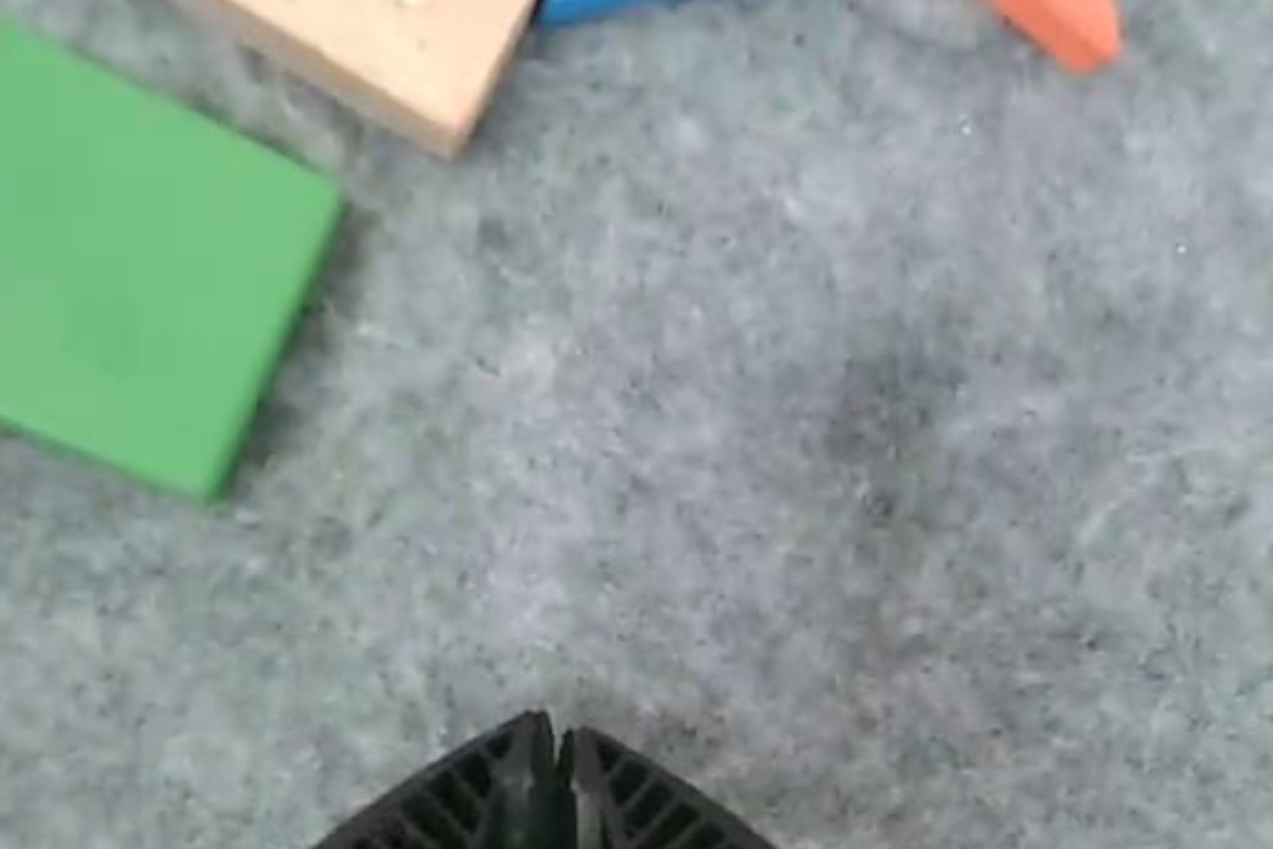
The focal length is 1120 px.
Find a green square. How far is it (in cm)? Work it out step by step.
Location: (91, 253)
Endpoints: (19, 427), (169, 97)
Size in pixels = sqrt((169 - 19)^2 + (427 - 97)^2) = 362 px
True size: about 3.5 cm
Distance from the camera = focal length * true size / size in pixels = 1120 * 3.5 / 362 = 10.8 cm
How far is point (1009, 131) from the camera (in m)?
0.15
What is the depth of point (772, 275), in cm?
13.8
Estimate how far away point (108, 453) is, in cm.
10.8
